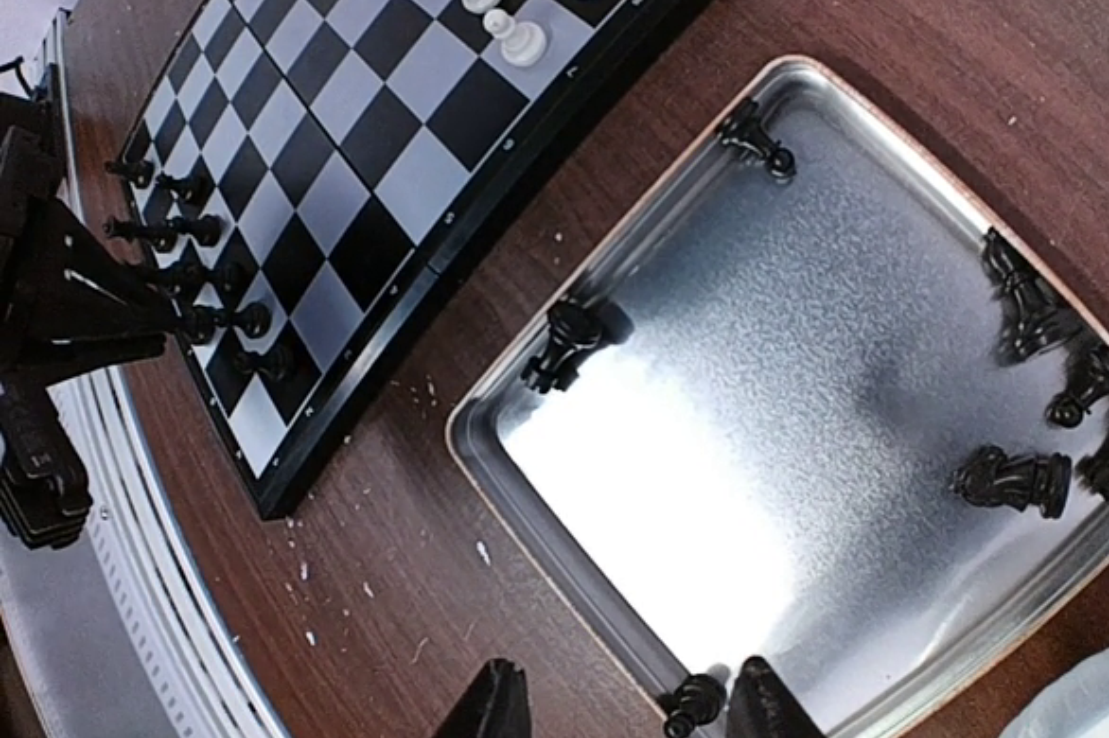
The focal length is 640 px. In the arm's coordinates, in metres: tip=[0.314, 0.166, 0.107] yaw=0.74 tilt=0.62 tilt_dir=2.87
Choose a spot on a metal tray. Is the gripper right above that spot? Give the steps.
Metal tray: at (729, 494)
Spot straight below the gripper: (742, 555)
Error right in the picture ~ -0.004 m
Error up in the picture ~ 0.019 m
Picture right, in the arm's axes = (cos(yaw), sin(yaw)) = (cos(0.74), sin(0.74)) = (0.738, 0.674)
Picture up, in the arm's axes = (-sin(yaw), cos(yaw)) = (-0.674, 0.738)
Move = error right * picture right + error up * picture up = -0.004 * (0.738, 0.674) + 0.019 * (-0.674, 0.738) = (-0.016, 0.011) m
Target = tip + move = (0.314, 0.166) + (-0.016, 0.011) = (0.298, 0.177) m
Distance to move = sqrt((-0.016)**2 + 0.011**2) = 0.019 m
Lined up (within 0.02 m)? 0.019 < 0.02, so yes
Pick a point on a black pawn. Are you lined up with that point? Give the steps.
Black pawn: at (1019, 481)
Spot straight below the gripper: (742, 555)
Error right in the picture ~ 0.078 m
Error up in the picture ~ 0.022 m
Picture right, in the arm's axes = (cos(yaw), sin(yaw)) = (cos(0.74), sin(0.74)) = (0.738, 0.674)
Picture up, in the arm's axes = (-sin(yaw), cos(yaw)) = (-0.674, 0.738)
Move = error right * picture right + error up * picture up = 0.078 * (0.738, 0.674) + 0.022 * (-0.674, 0.738) = (0.043, 0.069) m
Target = tip + move = (0.314, 0.166) + (0.043, 0.069) = (0.357, 0.235) m
Distance to move = sqrt(0.043**2 + 0.069**2) = 0.081 m
Lined up (within 0.02 m)? 0.081 >= 0.02, so no
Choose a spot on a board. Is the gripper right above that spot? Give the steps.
Board: at (368, 140)
Spot straight below the gripper: (742, 555)
Error right in the picture ~ -0.131 m
Error up in the picture ~ 0.147 m
Picture right, in the arm's axes = (cos(yaw), sin(yaw)) = (cos(0.74), sin(0.74)) = (0.738, 0.674)
Picture up, in the arm's axes = (-sin(yaw), cos(yaw)) = (-0.674, 0.738)
Move = error right * picture right + error up * picture up = -0.131 * (0.738, 0.674) + 0.147 * (-0.674, 0.738) = (-0.196, 0.020) m
Target = tip + move = (0.314, 0.166) + (-0.196, 0.020) = (0.118, 0.186) m
Distance to move = sqrt((-0.196)**2 + 0.020**2) = 0.197 m
Lined up (within 0.02 m)? 0.197 >= 0.02, so no
